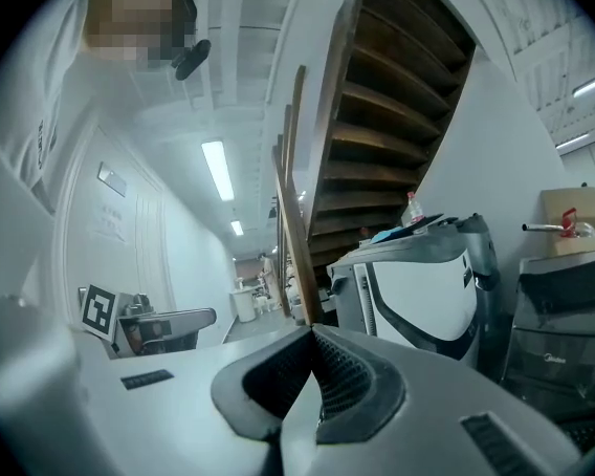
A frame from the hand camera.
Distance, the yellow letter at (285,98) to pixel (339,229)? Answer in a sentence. I can't answer that: there isn't a yellow letter in the photo.
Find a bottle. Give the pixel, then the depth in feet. (411,209), 2.4 feet
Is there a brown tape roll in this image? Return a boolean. False
